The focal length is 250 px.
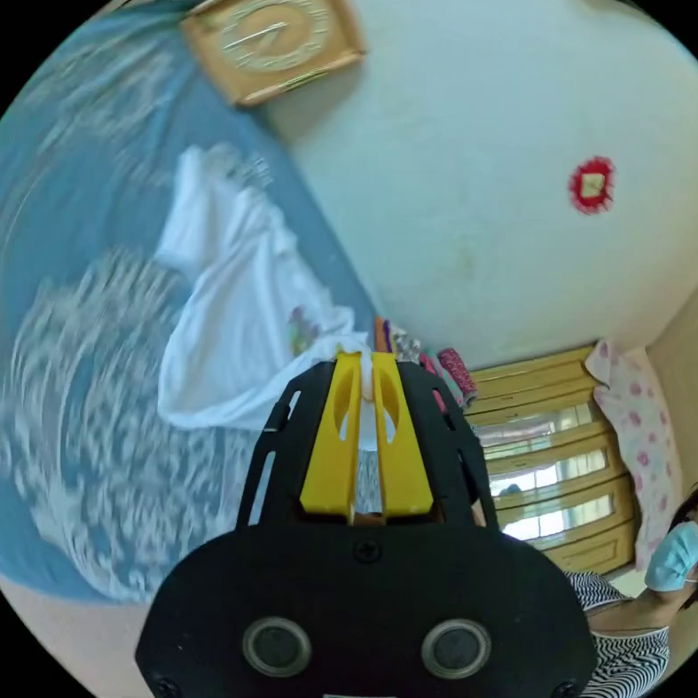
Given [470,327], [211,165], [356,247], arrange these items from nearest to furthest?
[211,165] → [356,247] → [470,327]

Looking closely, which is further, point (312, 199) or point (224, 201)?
point (312, 199)

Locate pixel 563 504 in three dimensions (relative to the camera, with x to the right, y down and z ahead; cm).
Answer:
(134.1, 96.4, 99.8)

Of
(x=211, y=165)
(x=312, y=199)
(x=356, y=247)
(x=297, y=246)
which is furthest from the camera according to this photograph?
(x=356, y=247)

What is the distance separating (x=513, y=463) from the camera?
1272mm

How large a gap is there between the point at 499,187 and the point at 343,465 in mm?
889

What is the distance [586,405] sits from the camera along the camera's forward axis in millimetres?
1179

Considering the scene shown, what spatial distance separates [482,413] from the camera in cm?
148.7

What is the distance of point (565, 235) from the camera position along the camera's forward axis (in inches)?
26.62

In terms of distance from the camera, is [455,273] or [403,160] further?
[455,273]

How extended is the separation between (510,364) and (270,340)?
173.0 centimetres

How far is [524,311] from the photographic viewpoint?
110.2cm

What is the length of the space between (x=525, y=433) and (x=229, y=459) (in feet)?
5.629

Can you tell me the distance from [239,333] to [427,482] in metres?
0.334

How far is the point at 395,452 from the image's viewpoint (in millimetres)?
72

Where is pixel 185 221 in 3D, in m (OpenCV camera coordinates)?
(-0.213, -0.167, 0.263)

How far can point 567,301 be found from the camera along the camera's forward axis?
999 mm

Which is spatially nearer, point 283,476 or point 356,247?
point 283,476

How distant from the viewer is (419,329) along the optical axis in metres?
1.274

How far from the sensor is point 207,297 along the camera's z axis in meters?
0.289

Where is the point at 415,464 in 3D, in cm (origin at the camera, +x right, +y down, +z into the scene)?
(2.0, 3.4, 6.8)

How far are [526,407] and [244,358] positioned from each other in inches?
67.53

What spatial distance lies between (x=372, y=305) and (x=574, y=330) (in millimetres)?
1379
